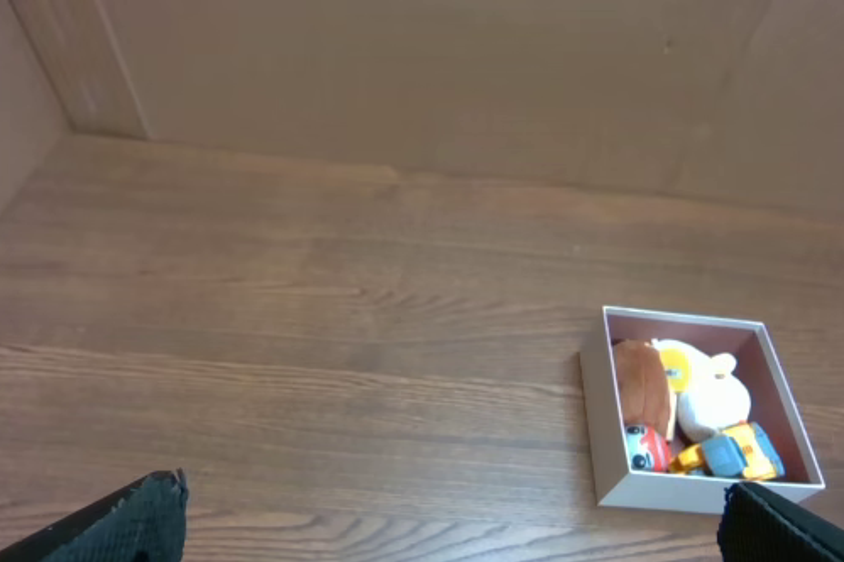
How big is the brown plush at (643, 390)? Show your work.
True size ≈ 9.0 cm
Edge pixels: (636, 341), (648, 424)
Apparent size = √((648 − 636)² + (424 − 341)²) = 84 px
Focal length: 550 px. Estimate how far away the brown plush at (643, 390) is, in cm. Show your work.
Depth = focal length × true size / apparent size = 550 × 9.0 / 84 = 58.9 cm
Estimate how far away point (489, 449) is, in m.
0.587
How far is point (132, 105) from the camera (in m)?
0.770
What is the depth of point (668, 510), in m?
0.569
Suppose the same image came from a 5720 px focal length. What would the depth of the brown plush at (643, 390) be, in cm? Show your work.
Depth = focal length × true size / apparent size = 5720 × 9.0 / 84 = 612.9 cm
